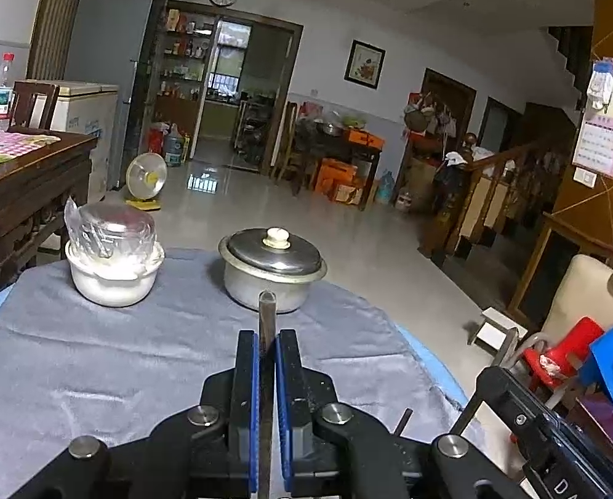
Is point (x=433, y=265) nearer to the point the photo was taken from than point (x=239, y=83)? True or false?
=> True
Give me the range from the camera to point (x=348, y=87).
=> Approx. 4.68 meters
Distance, point (x=526, y=28) to point (x=278, y=117)?
=> Approx. 3.60 meters
Range to point (x=355, y=132)?
=> Approx. 4.22 meters
Along the viewing direction, how far away is point (x=526, y=28)?
=> Approx. 3.64 meters
how far point (x=252, y=52) from point (x=355, y=132)
=> Approx. 1.81 meters
